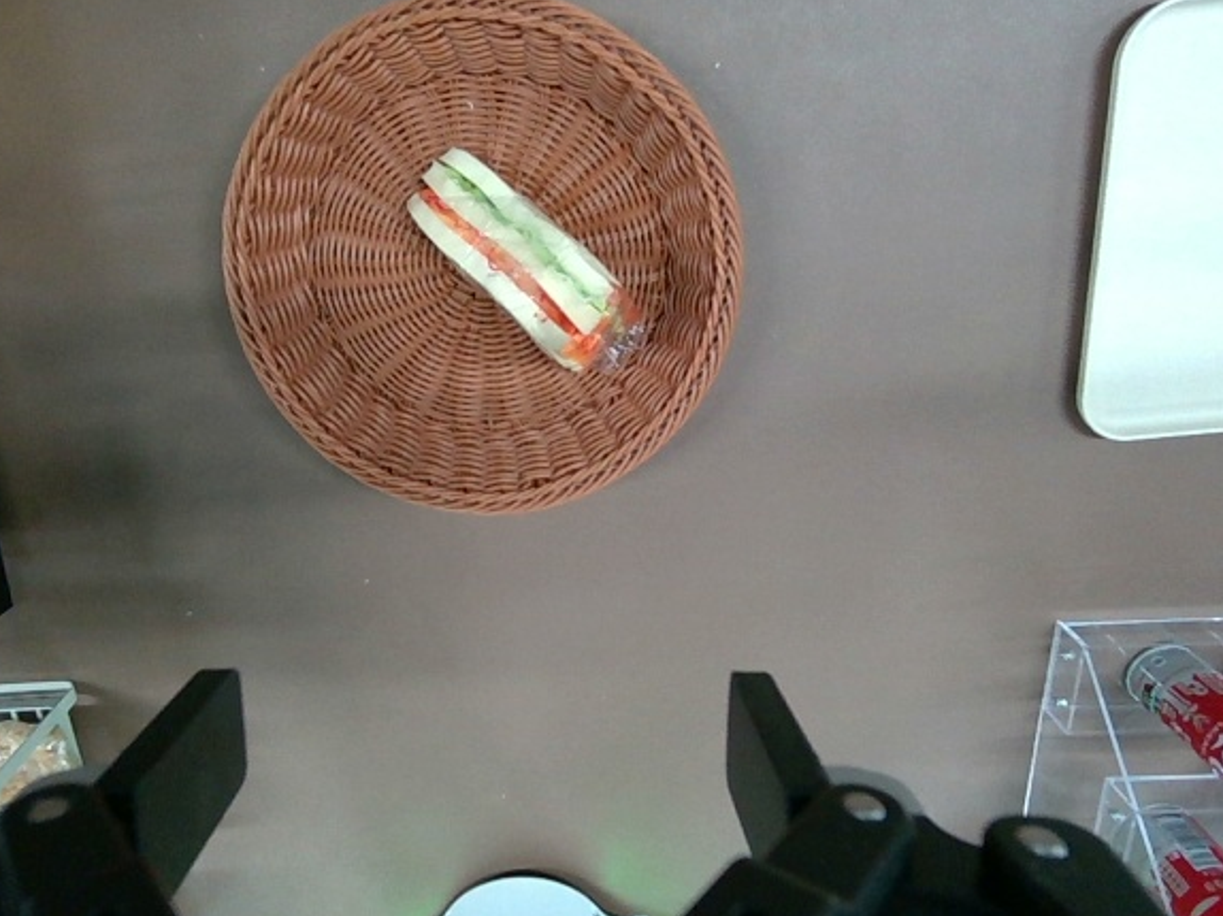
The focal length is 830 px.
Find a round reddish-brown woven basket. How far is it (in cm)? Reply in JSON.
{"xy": [337, 388], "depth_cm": 51.9}
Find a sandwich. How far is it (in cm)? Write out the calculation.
Pixel: (523, 260)
Edge pixels: (492, 299), (559, 230)
Size in pixels = √((559 - 492)² + (299 - 230)²) = 96 px
Actual size ≈ 4.9 cm
Distance from the camera = focal length × actual size / size in pixels = 830 × 4.9 / 96 = 42.4 cm
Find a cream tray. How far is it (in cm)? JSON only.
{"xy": [1166, 218], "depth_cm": 50.6}
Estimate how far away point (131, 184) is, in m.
0.51
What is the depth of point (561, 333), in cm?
40.6
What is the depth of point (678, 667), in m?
0.61
